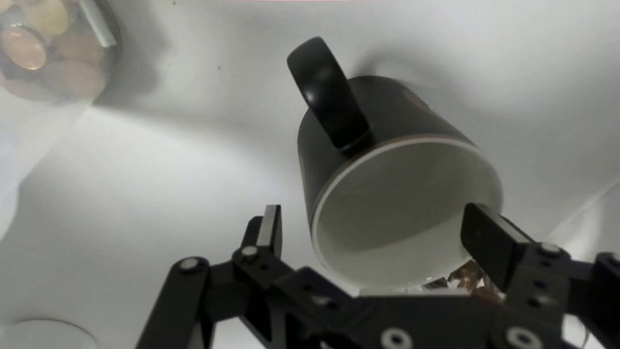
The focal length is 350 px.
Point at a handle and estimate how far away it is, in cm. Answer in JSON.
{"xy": [317, 73], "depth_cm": 12.5}
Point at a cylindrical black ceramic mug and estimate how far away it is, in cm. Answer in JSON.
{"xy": [395, 168], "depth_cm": 21.6}
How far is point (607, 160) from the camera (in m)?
0.266
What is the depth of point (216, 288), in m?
0.108
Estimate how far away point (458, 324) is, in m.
0.087
